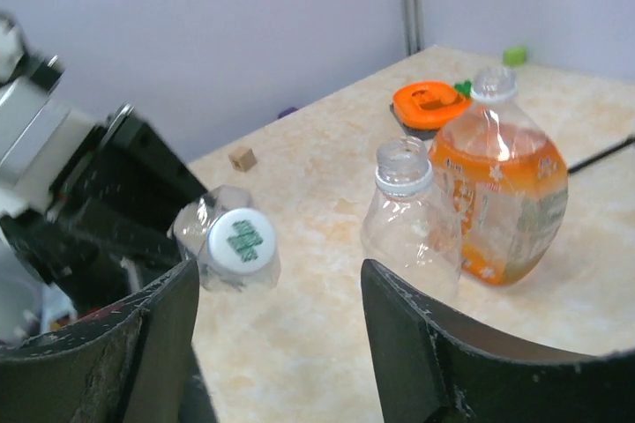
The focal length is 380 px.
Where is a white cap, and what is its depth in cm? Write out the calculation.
Position in the image: (242, 241)
Edges: (218, 265), (266, 218)
Span in pixels = √((266 − 218)² + (265 − 218)²) = 67 px
True span ≈ 2.9 cm
Distance = focal length × true span ÷ span in pixels = 380 × 2.9 ÷ 67 = 16.4 cm
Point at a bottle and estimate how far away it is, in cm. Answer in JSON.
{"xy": [500, 166], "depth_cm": 27.8}
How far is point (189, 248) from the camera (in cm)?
22.6
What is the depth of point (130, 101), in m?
0.69
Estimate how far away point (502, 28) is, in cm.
69.2
